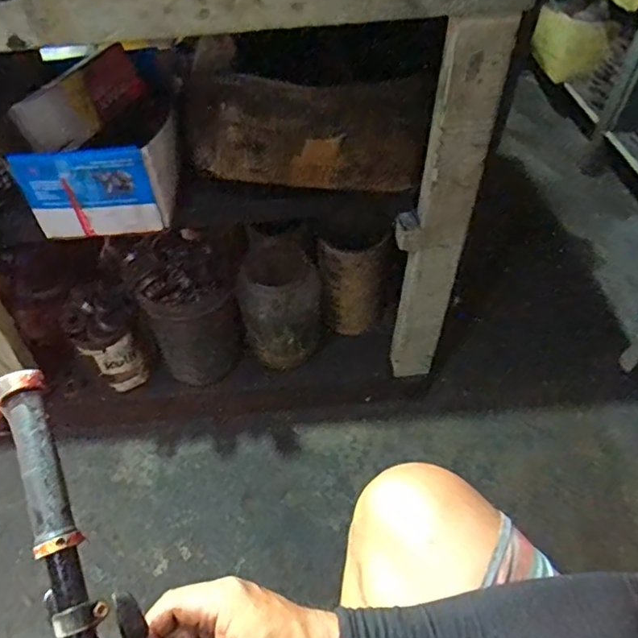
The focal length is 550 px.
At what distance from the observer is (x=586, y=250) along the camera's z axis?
4.582 feet

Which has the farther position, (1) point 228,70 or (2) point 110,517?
(2) point 110,517

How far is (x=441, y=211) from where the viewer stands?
77.4 centimetres

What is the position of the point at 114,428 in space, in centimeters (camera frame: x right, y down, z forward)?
(-39.1, 20.8, 102.8)

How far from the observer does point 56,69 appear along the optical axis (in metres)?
0.69

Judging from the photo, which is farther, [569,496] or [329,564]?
[569,496]

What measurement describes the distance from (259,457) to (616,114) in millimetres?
1264

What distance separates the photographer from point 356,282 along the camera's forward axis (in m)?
1.01

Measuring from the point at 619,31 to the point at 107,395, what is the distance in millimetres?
1523

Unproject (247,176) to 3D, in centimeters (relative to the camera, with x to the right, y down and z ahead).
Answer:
(-10.5, -20.7, 78.5)

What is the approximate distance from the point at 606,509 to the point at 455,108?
746 mm

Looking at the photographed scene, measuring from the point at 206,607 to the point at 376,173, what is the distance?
2.024 ft

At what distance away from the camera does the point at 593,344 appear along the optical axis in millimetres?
1164

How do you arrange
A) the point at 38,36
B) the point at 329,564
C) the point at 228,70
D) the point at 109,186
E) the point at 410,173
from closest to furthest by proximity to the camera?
the point at 38,36 → the point at 228,70 → the point at 109,186 → the point at 410,173 → the point at 329,564

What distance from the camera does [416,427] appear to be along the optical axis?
3.574 feet

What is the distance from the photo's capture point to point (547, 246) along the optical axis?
1438mm

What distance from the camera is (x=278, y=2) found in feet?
1.75

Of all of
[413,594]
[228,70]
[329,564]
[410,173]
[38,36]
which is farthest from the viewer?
[329,564]

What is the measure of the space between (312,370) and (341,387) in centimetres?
6.6

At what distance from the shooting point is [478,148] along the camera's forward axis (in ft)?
2.30

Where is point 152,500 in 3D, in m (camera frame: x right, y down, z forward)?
(-0.302, 0.328, 0.982)

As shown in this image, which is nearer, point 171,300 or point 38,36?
point 38,36

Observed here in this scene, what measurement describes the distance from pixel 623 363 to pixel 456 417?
344 mm
